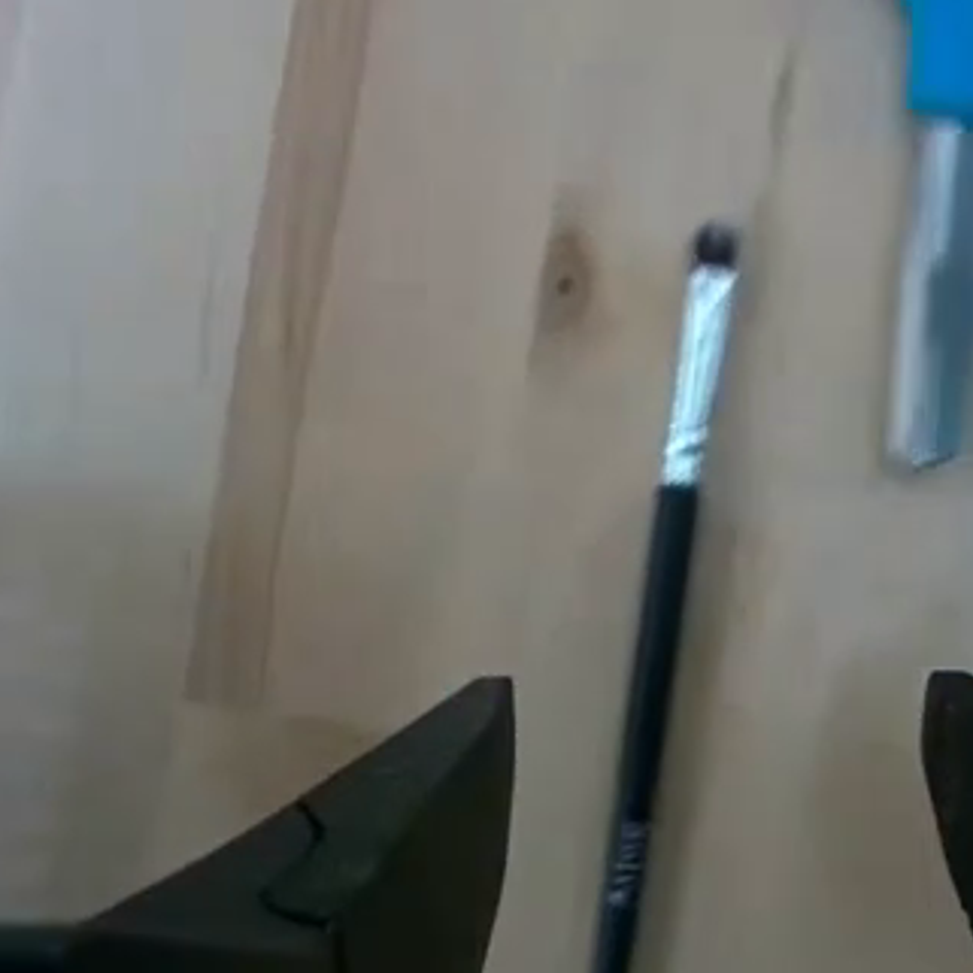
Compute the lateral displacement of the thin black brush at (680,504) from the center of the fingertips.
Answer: left: 0.3cm
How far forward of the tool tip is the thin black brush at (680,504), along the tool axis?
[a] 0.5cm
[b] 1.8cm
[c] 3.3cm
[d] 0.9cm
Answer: c
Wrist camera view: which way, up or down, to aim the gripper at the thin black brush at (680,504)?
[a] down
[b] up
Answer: b
